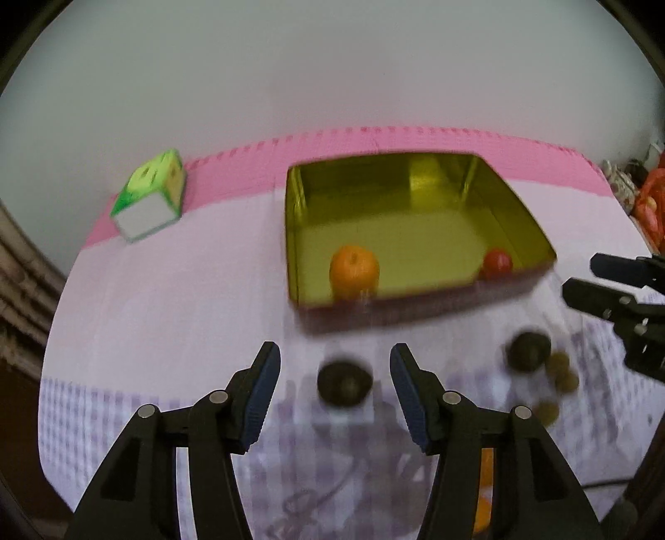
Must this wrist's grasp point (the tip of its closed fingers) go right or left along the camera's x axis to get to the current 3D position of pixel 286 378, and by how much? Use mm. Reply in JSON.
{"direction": "left", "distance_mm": 35}

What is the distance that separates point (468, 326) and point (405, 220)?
12.9cm

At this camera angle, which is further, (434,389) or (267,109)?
(267,109)

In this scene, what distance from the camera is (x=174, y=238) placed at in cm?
28.4

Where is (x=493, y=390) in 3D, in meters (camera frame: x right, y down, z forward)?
(0.124, 0.085, 0.158)

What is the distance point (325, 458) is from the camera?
146 millimetres

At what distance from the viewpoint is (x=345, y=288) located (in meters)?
0.19

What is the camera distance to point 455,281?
21.4 centimetres

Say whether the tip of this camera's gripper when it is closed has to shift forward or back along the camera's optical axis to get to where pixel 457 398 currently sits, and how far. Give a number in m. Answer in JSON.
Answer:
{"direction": "back", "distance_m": 0.058}

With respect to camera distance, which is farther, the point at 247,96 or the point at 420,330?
the point at 247,96

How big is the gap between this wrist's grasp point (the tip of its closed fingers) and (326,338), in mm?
67

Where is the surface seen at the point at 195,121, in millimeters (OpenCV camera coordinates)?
(-243, -282, 337)

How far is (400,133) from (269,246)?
1.005 ft

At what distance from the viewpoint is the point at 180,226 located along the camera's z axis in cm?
29.6

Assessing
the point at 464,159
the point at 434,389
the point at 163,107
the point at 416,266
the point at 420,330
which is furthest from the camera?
the point at 163,107

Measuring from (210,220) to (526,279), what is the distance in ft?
1.13

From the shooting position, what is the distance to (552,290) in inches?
7.68

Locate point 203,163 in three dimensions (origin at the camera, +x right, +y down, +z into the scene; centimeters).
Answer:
(-23.7, -21.5, 38.8)

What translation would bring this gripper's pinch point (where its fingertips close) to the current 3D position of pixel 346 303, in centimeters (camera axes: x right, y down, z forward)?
(0.8, -2.1, 2.8)

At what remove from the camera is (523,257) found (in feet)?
0.70

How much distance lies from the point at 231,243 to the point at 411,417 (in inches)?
9.82

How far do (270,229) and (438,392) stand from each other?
0.785ft

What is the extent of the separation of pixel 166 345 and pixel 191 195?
0.797 feet

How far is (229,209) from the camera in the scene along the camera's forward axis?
30.1 centimetres

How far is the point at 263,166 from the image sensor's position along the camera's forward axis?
13.74 inches

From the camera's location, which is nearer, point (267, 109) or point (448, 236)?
point (448, 236)

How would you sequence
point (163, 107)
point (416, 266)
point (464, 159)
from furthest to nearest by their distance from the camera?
point (163, 107), point (464, 159), point (416, 266)
